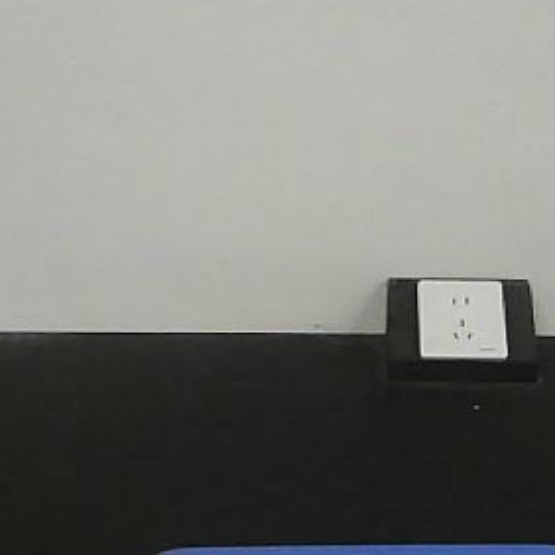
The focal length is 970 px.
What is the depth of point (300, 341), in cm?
102.3
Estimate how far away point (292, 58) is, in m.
0.906
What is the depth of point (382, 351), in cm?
99.5
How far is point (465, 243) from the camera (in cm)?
98.5
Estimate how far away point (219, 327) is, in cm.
102.5
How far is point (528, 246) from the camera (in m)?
0.982
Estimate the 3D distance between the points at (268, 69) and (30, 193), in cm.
27.5
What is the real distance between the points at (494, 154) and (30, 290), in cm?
50.1
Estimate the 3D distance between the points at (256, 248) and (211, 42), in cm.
21.4
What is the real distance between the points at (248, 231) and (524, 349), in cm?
29.9
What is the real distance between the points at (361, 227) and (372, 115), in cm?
11.9
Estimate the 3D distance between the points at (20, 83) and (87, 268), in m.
0.197
